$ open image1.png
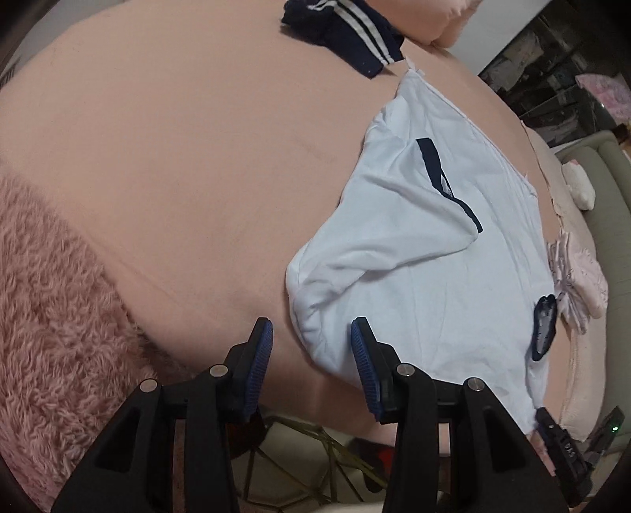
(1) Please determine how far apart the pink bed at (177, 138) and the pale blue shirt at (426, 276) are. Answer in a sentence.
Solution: The distance of the pink bed at (177, 138) from the pale blue shirt at (426, 276) is about 0.221 m.
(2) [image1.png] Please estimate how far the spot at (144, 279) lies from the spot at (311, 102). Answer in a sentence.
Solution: Measured point to point, the spot at (144, 279) and the spot at (311, 102) are 0.221 m apart.
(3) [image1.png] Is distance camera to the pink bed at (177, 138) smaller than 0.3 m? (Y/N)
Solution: Y
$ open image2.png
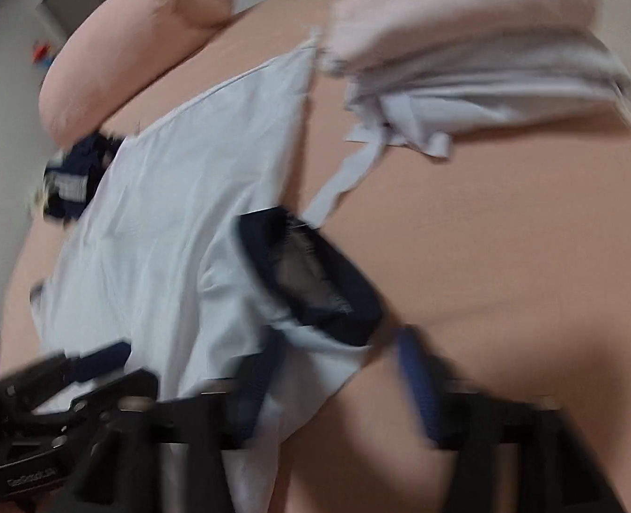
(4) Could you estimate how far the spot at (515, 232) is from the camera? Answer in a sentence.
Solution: The distance between the camera and the spot at (515, 232) comes out to 0.126 m.
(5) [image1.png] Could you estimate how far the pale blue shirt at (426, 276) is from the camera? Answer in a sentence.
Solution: As far as I can tell, the pale blue shirt at (426, 276) is 0.168 m from the camera.
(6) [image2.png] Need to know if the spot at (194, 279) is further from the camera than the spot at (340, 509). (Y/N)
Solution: Y
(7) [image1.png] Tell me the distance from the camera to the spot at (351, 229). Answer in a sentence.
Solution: The distance between the camera and the spot at (351, 229) comes out to 0.150 m.
